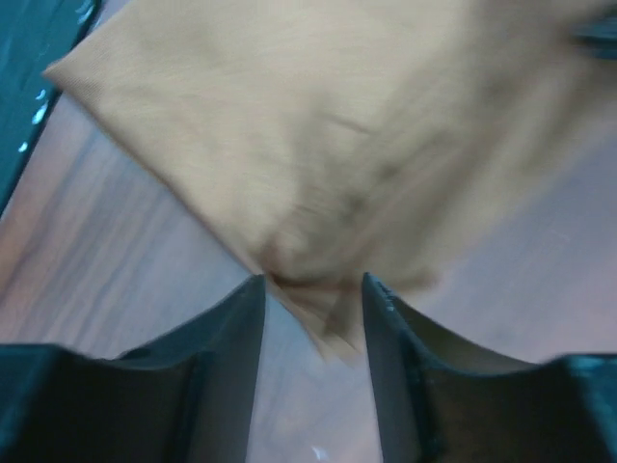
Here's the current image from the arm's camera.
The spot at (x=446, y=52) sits 7 in from the camera.
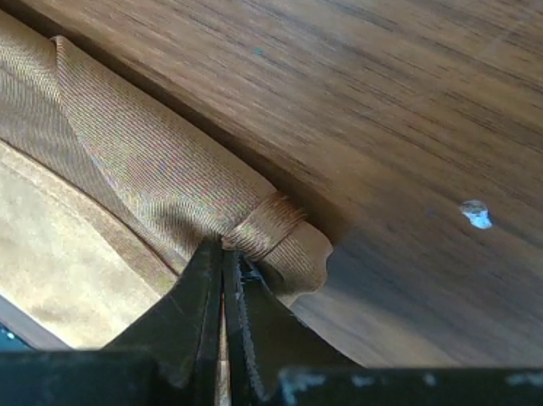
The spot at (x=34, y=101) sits 6 in from the camera.
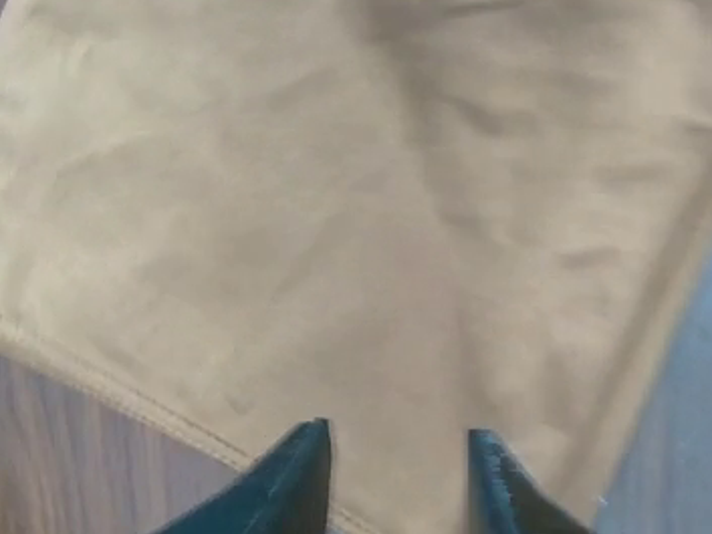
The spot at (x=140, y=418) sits 11 in from the camera.
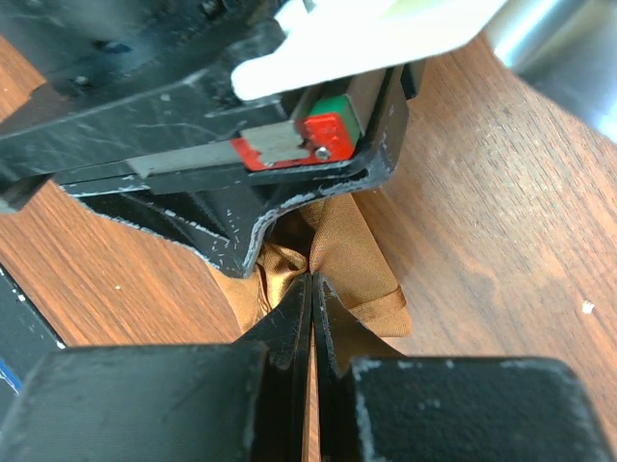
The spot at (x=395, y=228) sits 7 in from the camera.
